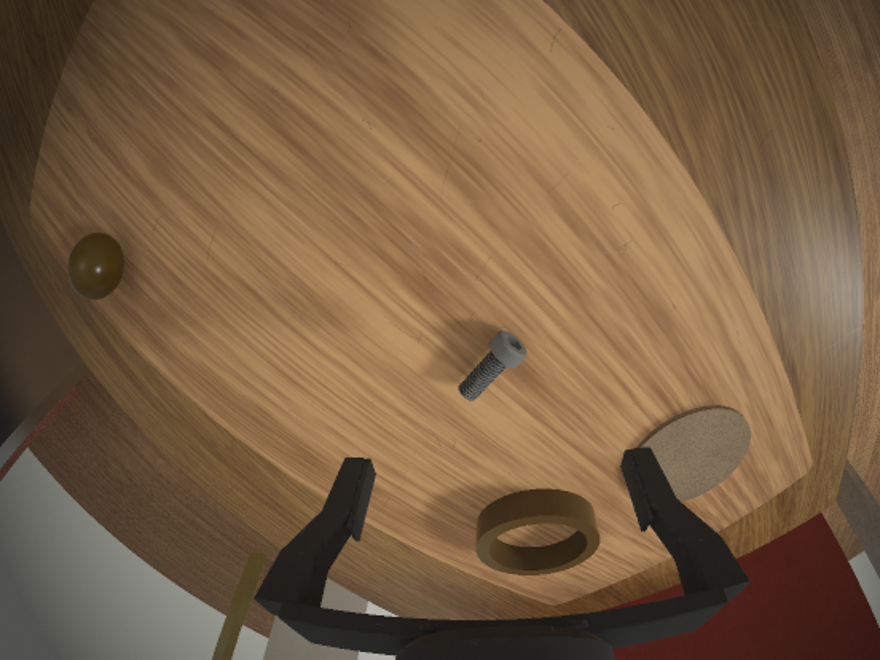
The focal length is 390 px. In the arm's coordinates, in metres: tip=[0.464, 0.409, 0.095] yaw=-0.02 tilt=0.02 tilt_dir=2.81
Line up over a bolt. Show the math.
Bolt: at (493, 364)
Spot straight below the gripper: (496, 372)
Offset right in the image ≈ -0.002 m
Offset up in the image ≈ 0.004 m
Image right, in the arm's axes = (cos(yaw), sin(yaw)) = (cos(-0.02), sin(-0.02)) = (1.000, -0.020)
Image up, in the arm's axes = (-sin(yaw), cos(yaw)) = (0.020, 1.000)
Move = offset right · image right + offset up · image up = -0.002 · (1.000, -0.020) + 0.004 · (0.020, 1.000) = (-0.002, 0.004) m
Target = tip + move = (0.464, 0.409) + (-0.002, 0.004) = (0.462, 0.413) m
Length of the move = √((-0.002)² + 0.004²) = 0.004 m
Lined up before moving (within 0.02 m)? 0.004 < 0.02, so yes
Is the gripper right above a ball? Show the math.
Ball: at (96, 265)
Spot straight below the gripper: (496, 372)
Offset right in the image ≈ -0.230 m
Offset up in the image ≈ 0.088 m
Image right, in the arm's axes = (cos(yaw), sin(yaw)) = (cos(-0.02), sin(-0.02)) = (1.000, -0.020)
Image up, in the arm's axes = (-sin(yaw), cos(yaw)) = (0.020, 1.000)
Move = offset right · image right + offset up · image up = -0.230 · (1.000, -0.020) + 0.088 · (0.020, 1.000) = (-0.228, 0.093) m
Target = tip + move = (0.464, 0.409) + (-0.228, 0.093) = (0.236, 0.502) m
Length of the move = √((-0.228)² + 0.093²) = 0.246 m
Lined up (within 0.02 m)? 0.246 ≥ 0.02, so no
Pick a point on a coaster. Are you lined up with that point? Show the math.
Coaster: at (699, 448)
Spot straight below the gripper: (496, 372)
Offset right in the image ≈ 0.142 m
Offset up in the image ≈ -0.079 m
Image right, in the arm's axes = (cos(yaw), sin(yaw)) = (cos(-0.02), sin(-0.02)) = (1.000, -0.020)
Image up, in the arm's axes = (-sin(yaw), cos(yaw)) = (0.020, 1.000)
Move = offset right · image right + offset up · image up = 0.142 · (1.000, -0.020) + (-0.079) · (0.020, 1.000) = (0.140, -0.082) m
Target = tip + move = (0.464, 0.409) + (0.140, -0.082) = (0.604, 0.327) m
Length of the move = √(0.140² + (-0.082)²) = 0.162 m
Lined up (within 0.02 m)? 0.162 ≥ 0.02, so no
